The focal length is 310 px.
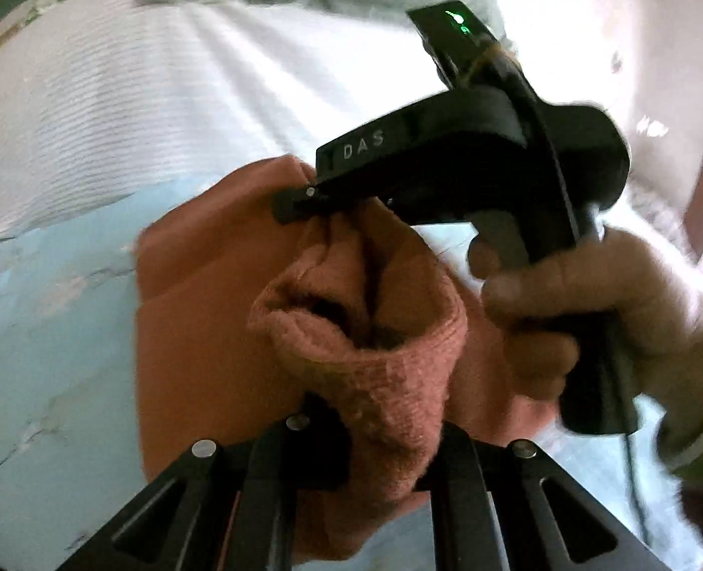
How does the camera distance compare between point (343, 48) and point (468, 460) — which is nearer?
point (468, 460)

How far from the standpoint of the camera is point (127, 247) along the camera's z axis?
30.9 cm

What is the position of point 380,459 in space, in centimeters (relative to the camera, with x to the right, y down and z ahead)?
(0.7, 4.4, 7.0)

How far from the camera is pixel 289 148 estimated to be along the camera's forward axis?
1.396 feet

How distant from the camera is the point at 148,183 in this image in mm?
369

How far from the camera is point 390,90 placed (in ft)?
1.378

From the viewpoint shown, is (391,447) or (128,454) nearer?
(391,447)

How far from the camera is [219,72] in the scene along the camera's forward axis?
1.031 ft

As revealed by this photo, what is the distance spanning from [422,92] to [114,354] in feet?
1.840

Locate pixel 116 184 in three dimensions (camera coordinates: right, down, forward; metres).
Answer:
(-0.352, -0.148, 0.347)

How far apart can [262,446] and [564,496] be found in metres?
0.079

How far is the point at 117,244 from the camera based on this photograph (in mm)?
309

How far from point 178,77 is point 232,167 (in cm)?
16.4

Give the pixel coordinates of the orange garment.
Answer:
[208,297]

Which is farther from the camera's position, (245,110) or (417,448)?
(245,110)

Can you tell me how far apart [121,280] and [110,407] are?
6.00 inches

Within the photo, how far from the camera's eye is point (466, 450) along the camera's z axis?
0.068 meters

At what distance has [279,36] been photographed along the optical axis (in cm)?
31.3
